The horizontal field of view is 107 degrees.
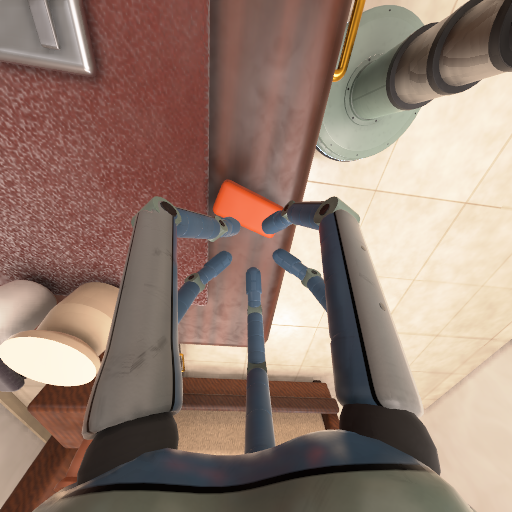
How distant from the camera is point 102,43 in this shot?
0.186 m

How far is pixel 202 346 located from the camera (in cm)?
179.0

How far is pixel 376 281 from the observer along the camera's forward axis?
5.4 centimetres

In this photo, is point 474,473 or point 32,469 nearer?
point 32,469

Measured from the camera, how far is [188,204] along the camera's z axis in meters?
0.266

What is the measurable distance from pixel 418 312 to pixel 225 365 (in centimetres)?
188.0

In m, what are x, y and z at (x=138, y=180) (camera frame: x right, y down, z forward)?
(-0.155, -0.100, 0.248)

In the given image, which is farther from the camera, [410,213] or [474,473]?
[474,473]

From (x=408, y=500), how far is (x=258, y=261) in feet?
1.056

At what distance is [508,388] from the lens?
1.858 m

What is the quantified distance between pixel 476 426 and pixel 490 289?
5.768ft

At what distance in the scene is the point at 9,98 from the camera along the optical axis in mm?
204

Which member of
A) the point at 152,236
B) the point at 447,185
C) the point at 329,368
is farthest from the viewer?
the point at 329,368

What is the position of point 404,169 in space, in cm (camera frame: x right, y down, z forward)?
(84.0, -48.9, 106.3)

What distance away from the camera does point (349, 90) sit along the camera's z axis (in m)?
0.670

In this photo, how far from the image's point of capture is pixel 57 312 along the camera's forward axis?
0.264 metres

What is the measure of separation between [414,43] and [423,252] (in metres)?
1.312

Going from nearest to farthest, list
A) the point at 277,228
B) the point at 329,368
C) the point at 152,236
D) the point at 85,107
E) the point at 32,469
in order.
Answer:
the point at 152,236 → the point at 277,228 → the point at 85,107 → the point at 32,469 → the point at 329,368

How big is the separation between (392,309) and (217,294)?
1803 mm

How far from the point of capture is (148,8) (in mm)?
175

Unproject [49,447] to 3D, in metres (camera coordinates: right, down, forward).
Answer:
(-1.497, 1.388, 1.363)

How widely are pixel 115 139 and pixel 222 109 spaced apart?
0.438 feet

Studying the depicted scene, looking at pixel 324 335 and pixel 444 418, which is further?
pixel 444 418
